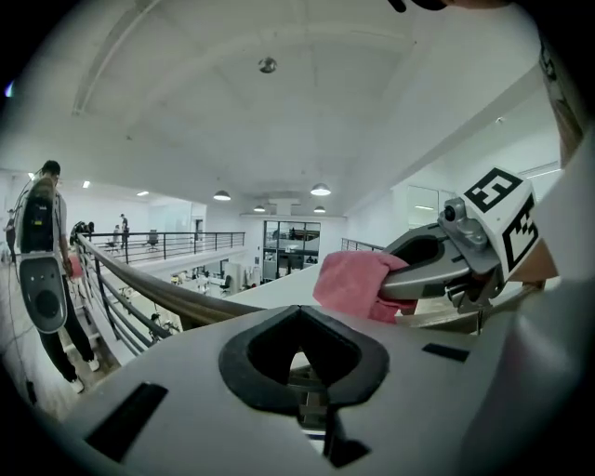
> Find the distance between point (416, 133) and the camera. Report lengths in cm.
Approximately 132.1 cm.
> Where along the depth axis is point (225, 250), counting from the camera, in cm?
Its depth is about 742.4 cm.
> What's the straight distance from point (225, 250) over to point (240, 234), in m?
My estimate is 2.096 m.
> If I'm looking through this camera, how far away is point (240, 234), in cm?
Looks like 928.8 cm.
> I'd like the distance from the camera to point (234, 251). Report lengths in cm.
Close to 821.0 cm.
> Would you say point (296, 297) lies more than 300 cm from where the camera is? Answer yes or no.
no
